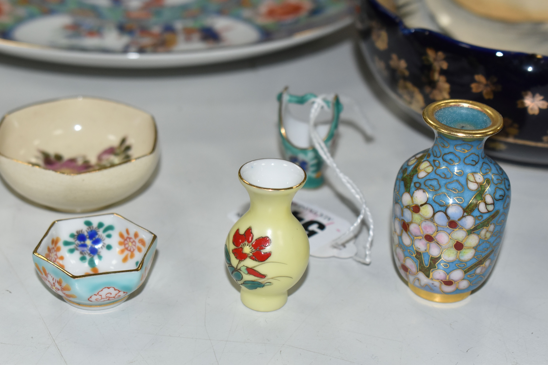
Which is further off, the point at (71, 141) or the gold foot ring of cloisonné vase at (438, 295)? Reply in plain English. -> Farther: the point at (71, 141)
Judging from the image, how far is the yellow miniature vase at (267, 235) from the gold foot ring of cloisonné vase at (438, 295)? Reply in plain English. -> I get 75 millimetres.
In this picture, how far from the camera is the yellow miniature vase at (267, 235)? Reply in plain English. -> I'd say 304 millimetres.
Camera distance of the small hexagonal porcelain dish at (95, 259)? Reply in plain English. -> The depth is 344 millimetres.
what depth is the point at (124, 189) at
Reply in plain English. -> Maybe 362 millimetres.
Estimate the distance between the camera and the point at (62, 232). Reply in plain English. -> Roughly 340 millimetres from the viewpoint.
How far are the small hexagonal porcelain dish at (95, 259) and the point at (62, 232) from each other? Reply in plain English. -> 17 millimetres or so.
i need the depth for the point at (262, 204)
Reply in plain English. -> It's roughly 304 millimetres from the lens.
